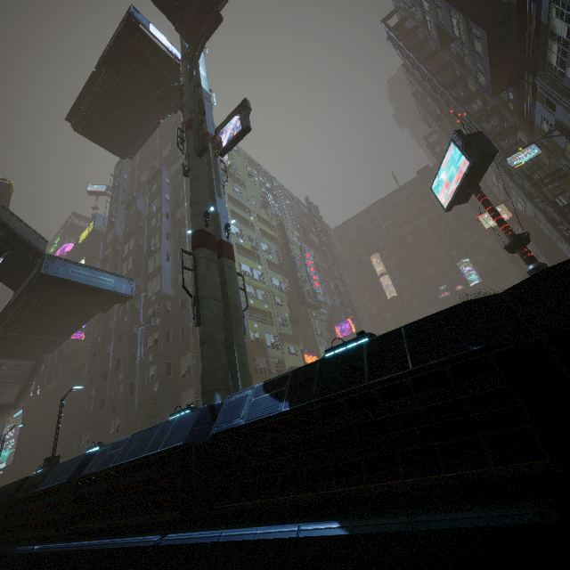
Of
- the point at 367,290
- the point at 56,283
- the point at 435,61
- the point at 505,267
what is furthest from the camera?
the point at 367,290

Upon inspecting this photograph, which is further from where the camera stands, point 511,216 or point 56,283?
point 511,216

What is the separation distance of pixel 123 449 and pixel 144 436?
3.01ft

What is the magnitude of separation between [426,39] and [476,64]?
14.9 meters

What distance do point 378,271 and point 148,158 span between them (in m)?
52.3

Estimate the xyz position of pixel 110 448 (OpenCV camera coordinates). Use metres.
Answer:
(-5.23, 4.91, 8.56)

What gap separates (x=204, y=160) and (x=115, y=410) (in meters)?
24.1

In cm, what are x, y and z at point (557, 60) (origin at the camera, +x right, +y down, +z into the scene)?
(1678, -1387, 1758)

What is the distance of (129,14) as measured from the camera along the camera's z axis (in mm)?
19734

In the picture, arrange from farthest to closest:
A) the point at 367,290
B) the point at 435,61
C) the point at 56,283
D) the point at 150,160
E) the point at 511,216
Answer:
the point at 367,290 → the point at 150,160 → the point at 511,216 → the point at 435,61 → the point at 56,283

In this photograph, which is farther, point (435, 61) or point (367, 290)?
point (367, 290)

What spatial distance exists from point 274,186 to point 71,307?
42494 mm

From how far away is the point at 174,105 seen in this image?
24469mm

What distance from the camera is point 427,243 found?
205 ft

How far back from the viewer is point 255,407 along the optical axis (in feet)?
17.8

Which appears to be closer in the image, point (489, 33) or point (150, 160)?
point (489, 33)

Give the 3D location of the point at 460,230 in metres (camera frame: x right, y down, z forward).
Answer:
(35.68, -11.11, 57.81)

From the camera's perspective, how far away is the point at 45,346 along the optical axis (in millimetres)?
28047

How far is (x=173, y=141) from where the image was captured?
4112cm

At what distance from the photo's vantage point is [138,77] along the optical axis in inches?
918

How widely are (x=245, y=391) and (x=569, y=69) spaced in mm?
25396

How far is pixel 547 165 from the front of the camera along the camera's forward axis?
25078 millimetres

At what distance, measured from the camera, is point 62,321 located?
24.8 metres
